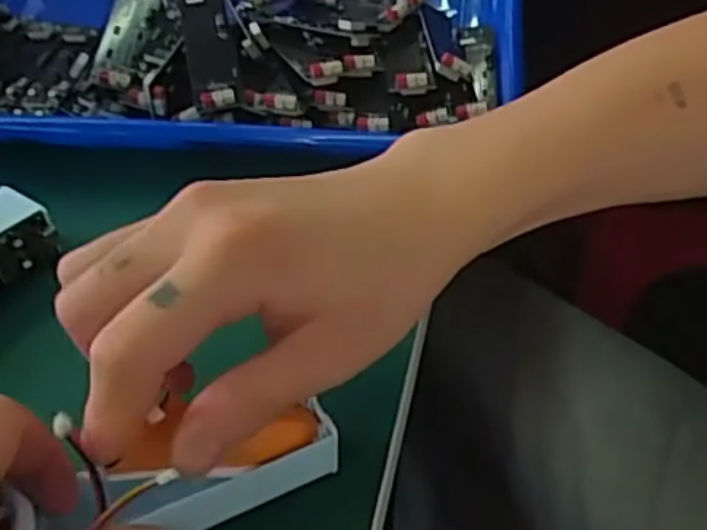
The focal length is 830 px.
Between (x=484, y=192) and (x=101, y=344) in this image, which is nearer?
(x=101, y=344)

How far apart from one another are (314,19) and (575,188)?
216 mm

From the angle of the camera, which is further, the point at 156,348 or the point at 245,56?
the point at 245,56

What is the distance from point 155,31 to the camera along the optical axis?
0.468 m

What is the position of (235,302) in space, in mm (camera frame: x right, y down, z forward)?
(-33, 11, 242)

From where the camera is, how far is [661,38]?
0.351m

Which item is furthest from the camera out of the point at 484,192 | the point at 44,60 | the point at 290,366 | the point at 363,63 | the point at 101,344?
the point at 44,60

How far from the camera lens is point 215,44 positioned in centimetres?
44.6

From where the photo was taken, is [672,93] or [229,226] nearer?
[229,226]

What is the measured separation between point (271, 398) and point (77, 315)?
62 mm

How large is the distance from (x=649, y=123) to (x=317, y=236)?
5.88 inches

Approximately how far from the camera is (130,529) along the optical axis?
270 millimetres

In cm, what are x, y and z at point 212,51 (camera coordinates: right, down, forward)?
(-7.1, -11.0, 44.5)

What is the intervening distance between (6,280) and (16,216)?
2.8 centimetres

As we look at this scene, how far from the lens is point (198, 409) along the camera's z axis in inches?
9.94

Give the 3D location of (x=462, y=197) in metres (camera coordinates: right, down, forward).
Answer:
(0.040, -0.025, 0.299)

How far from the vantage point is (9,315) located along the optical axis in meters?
0.384

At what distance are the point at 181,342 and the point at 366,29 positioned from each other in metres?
0.266

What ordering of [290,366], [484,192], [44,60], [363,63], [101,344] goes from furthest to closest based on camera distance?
[44,60], [363,63], [484,192], [290,366], [101,344]

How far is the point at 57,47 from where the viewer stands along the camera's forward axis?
48.7cm

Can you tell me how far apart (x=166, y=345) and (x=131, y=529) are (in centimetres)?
7.2

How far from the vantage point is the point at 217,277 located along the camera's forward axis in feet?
0.782

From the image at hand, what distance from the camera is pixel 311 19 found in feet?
1.545
